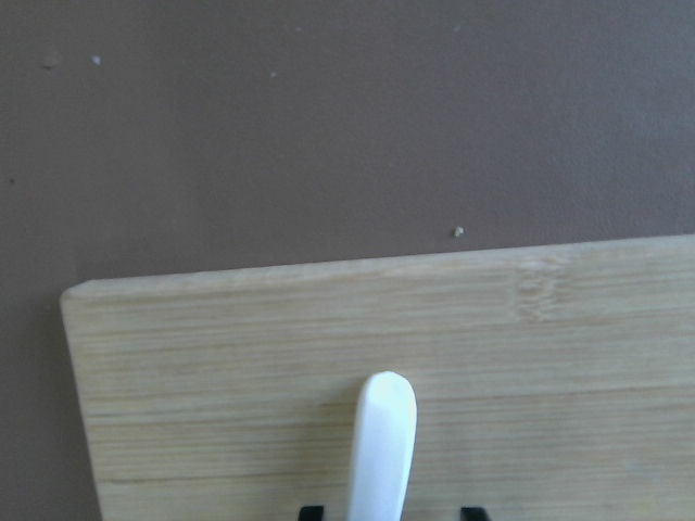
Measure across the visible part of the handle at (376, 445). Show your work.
True size ≈ 1.7 cm
Opposite edges: (353, 444), (413, 449)
Size in the image = sqrt((413 - 353)^2 + (449 - 444)^2) = 60 px
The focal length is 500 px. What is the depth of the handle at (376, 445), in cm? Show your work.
Depth = focal length * true size / size in the image = 500 * 1.7 / 60 = 14.2 cm
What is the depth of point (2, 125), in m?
0.16
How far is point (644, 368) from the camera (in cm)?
14.6
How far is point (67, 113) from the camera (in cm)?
16.0
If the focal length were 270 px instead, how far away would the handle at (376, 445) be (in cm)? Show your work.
Depth = focal length * true size / size in the image = 270 * 1.7 / 60 = 7.7 cm
